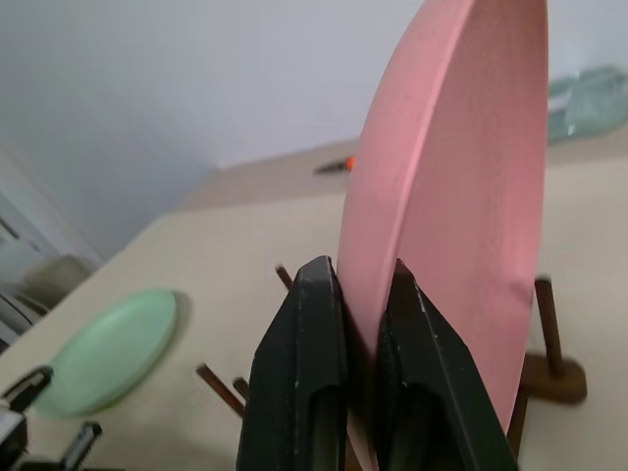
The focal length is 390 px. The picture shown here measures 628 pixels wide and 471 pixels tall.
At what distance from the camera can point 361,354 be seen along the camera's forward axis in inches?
2.70

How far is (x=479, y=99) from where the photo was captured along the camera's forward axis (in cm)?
15.2

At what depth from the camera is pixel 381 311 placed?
6.7 centimetres

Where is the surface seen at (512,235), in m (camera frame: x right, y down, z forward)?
(0.104, 0.000, 0.197)

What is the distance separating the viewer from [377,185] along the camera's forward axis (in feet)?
0.223

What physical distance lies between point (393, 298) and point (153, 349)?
1.470 feet

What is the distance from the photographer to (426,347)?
62 millimetres

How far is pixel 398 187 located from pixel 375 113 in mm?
21

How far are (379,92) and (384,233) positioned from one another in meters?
0.032

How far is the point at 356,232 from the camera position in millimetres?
71

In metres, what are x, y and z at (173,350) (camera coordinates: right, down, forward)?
(-0.158, 0.135, 0.449)

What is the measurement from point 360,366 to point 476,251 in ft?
0.419

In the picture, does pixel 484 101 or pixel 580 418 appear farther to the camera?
pixel 580 418

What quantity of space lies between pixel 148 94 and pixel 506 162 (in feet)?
3.074

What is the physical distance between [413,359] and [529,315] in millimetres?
171

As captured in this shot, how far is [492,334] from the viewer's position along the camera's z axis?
0.598 ft

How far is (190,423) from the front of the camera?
1.136 ft

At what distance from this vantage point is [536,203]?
7.96 inches

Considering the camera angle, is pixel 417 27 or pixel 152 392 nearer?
pixel 417 27

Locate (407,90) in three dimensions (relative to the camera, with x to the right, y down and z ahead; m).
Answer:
(0.018, -0.026, 0.069)

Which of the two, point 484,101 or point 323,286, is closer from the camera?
point 323,286

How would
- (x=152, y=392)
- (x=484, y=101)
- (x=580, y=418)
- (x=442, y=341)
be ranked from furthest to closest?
(x=152, y=392)
(x=580, y=418)
(x=484, y=101)
(x=442, y=341)

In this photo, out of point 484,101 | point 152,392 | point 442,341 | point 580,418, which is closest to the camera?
point 442,341
